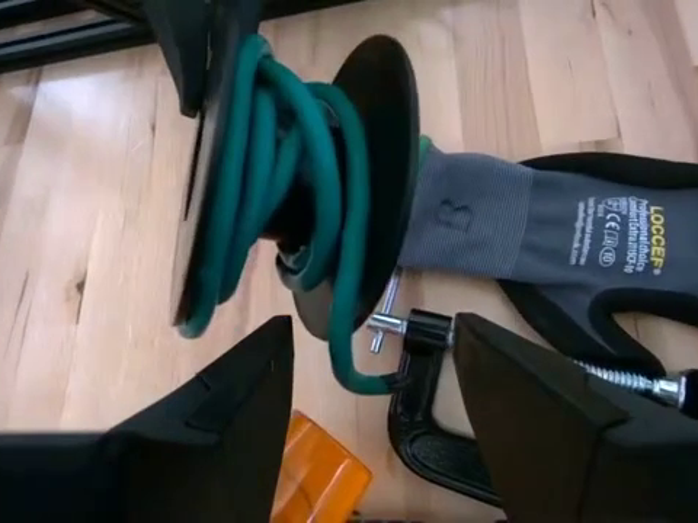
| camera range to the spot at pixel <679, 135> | 28 cm |
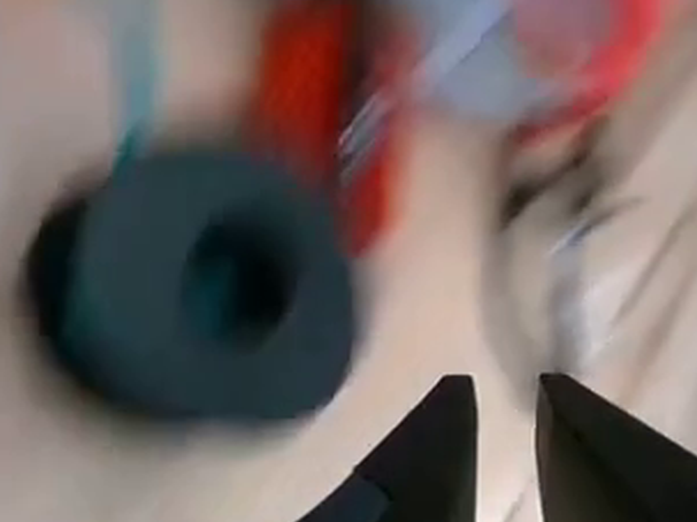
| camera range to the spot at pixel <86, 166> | 17 cm |
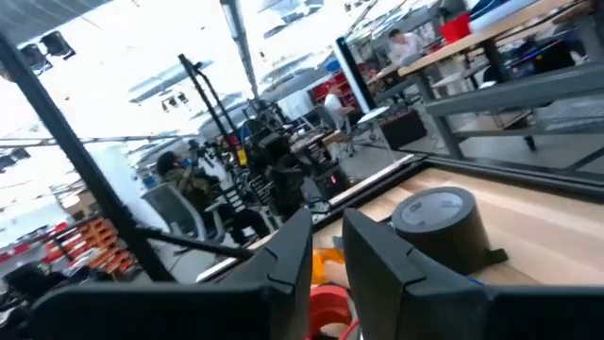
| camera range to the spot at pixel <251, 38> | 501 cm |
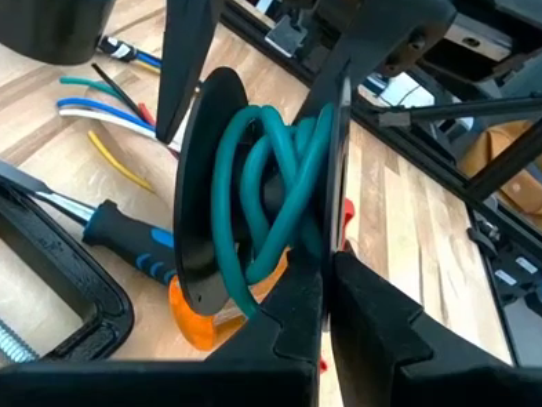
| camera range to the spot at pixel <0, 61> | 37 cm |
